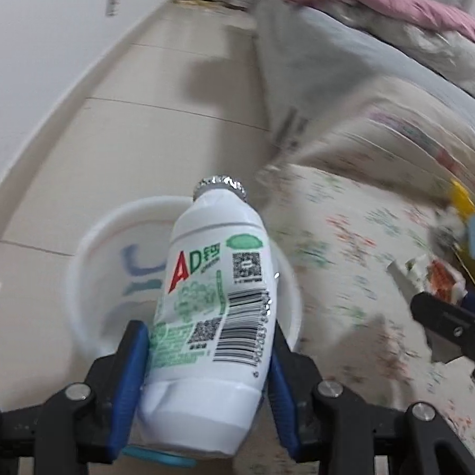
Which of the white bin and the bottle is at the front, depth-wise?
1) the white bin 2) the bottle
2) the bottle
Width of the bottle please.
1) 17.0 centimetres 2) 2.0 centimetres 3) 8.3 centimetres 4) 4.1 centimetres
4) 4.1 centimetres
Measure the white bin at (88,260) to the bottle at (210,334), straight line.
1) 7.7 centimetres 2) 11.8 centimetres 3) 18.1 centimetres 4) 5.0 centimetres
3) 18.1 centimetres
